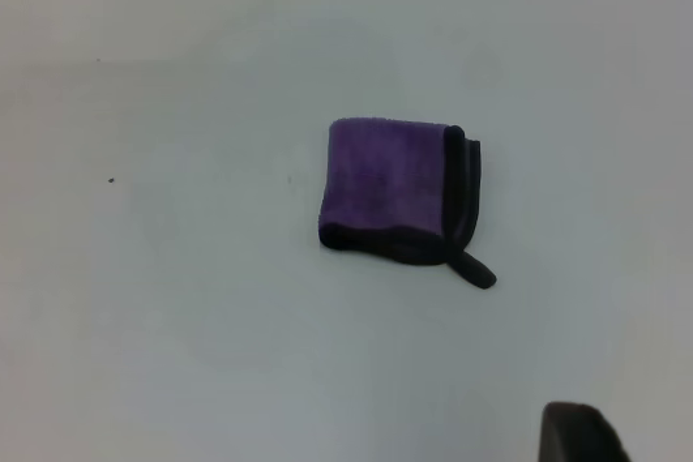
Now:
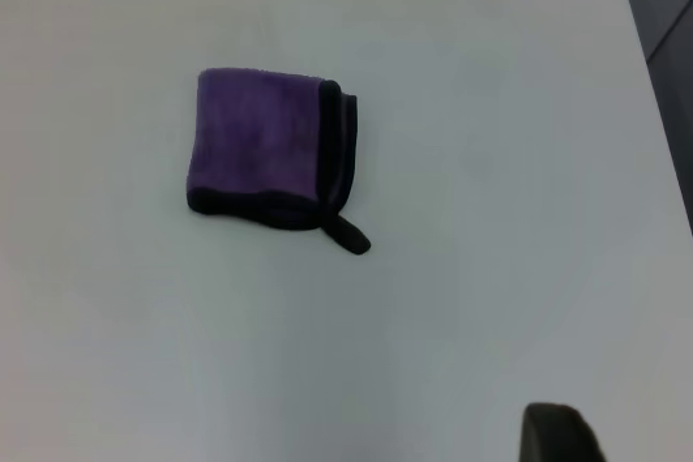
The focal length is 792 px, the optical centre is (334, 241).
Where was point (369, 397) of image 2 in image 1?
[500, 428]
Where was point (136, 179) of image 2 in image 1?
[272, 219]
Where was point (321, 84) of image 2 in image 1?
[446, 129]
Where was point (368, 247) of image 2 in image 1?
[494, 281]
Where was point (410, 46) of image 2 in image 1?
[531, 96]
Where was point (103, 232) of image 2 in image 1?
[242, 266]
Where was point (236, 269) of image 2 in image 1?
[365, 301]
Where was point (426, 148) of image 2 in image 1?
[550, 189]
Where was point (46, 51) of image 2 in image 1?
[194, 109]
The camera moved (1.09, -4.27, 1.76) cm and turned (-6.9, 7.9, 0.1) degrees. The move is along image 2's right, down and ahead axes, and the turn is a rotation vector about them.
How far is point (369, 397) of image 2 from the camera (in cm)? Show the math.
Match in image 1: (500, 428)
Lens distortion: small
Without the rotation = (500, 428) rotated by (6.9, -7.9, -0.1) degrees = (386, 327)
Disparity in y = 327 - 397 = -70 px
Pixels from centre = 327 - 241 = 86 px
Depth = (focal length · move down - pixels from centre · move ahead) / disparity = (792 · (-4.27) - 86 · 1.76) / (-70) = (-3381.84 - 151.36) / (-70) = -3533.2 / (-70) = 50.5 cm
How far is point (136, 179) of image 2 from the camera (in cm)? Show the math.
Match in image 1: (272, 219)
Lens distortion: small
Without the rotation = (272, 219) rotated by (6.9, -7.9, -0.1) degrees = (159, 121)
Disparity in y = 121 - 179 = -58 px
Pixels from centre = 121 - 241 = -120 px
Depth = (focal length · move down - pixels from centre · move ahead) / disparity = (792 · (-4.27) - (-120) · 1.76) / (-58) = (-3381.84 - (-211.2)) / (-58) = -3170.64 / (-58) = 54.7 cm
